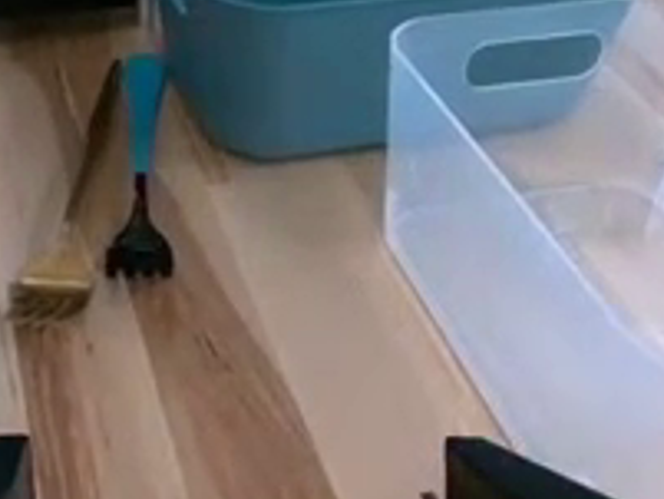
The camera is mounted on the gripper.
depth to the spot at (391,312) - 40 centimetres
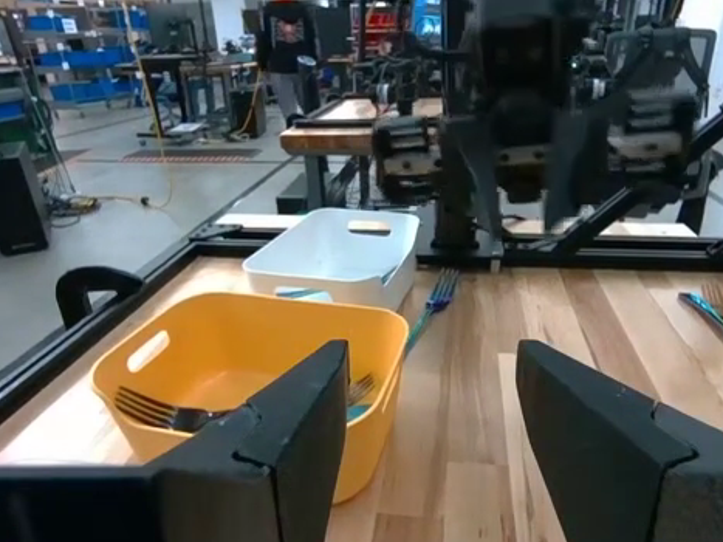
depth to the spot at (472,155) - 28 centimetres
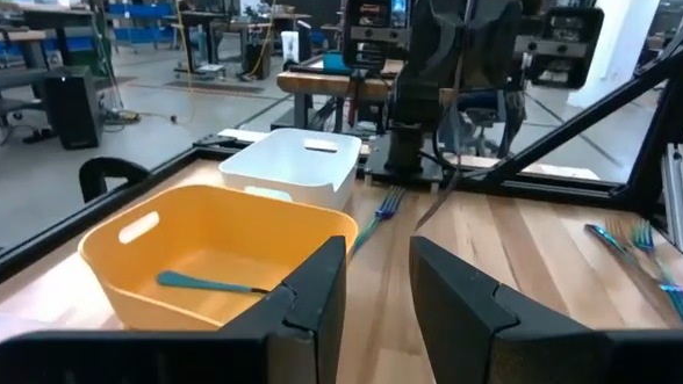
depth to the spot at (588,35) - 26 centimetres
